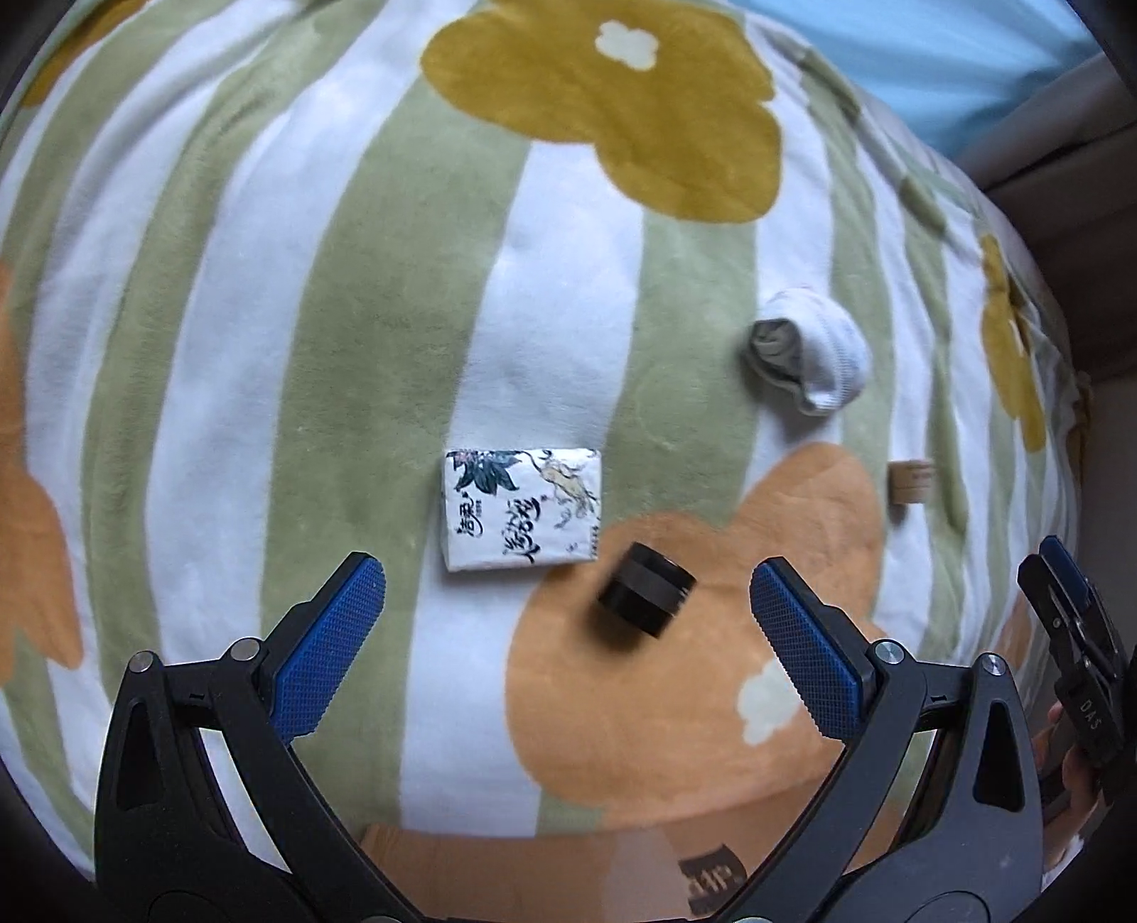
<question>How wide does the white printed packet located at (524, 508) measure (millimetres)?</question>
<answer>Just about 63 millimetres.</answer>
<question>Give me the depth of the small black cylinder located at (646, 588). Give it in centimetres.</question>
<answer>Somewhere near 17.5 centimetres.</answer>
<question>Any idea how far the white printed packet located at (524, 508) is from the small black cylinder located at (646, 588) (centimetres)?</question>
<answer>Just about 6.1 centimetres.</answer>
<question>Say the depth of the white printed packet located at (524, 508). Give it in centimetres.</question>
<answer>Maybe 17.1 centimetres.</answer>
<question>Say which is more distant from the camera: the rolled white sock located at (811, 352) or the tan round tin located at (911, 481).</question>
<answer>Probably the tan round tin.</answer>
